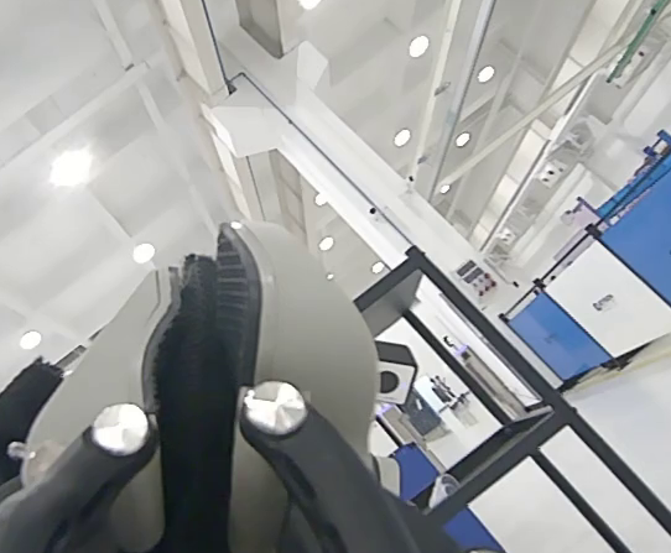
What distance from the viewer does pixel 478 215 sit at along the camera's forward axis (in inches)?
296.20

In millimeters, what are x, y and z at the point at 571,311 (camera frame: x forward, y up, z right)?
(6024, -328, 2163)

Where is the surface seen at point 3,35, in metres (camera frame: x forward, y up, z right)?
(3.861, 1.743, -2.378)

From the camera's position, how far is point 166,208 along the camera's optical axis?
625.8cm

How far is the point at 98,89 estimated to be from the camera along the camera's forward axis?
4.77m

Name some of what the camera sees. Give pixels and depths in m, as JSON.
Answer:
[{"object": "black sleeve", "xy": [187, 396], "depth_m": 0.108}]

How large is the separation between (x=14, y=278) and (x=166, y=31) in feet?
8.94

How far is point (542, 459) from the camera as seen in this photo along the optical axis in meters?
1.32

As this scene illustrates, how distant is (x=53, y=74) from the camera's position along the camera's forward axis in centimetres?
430.4

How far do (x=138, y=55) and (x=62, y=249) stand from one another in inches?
79.26

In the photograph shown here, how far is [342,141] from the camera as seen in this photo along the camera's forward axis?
540.6cm

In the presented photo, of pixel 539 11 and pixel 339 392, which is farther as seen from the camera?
pixel 539 11

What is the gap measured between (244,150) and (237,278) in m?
5.43

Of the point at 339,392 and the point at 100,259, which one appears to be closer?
the point at 339,392

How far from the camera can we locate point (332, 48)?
5834 mm

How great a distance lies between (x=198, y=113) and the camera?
5612 millimetres

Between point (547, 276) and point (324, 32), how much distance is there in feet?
10.43

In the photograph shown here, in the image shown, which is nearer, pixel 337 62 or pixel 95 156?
pixel 95 156
